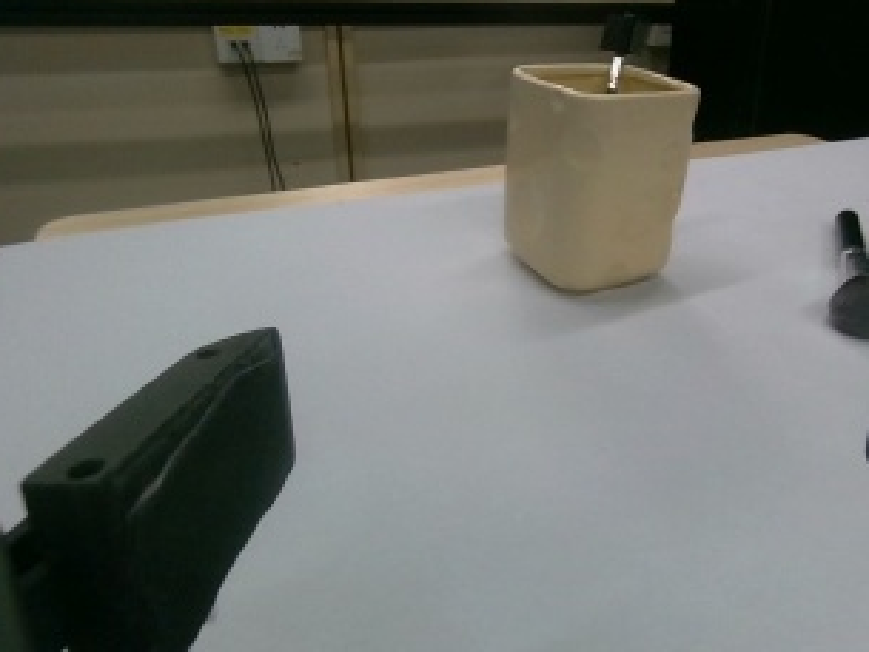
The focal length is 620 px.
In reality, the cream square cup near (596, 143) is 9.8 cm wide.
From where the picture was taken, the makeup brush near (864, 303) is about 31.7 cm away.
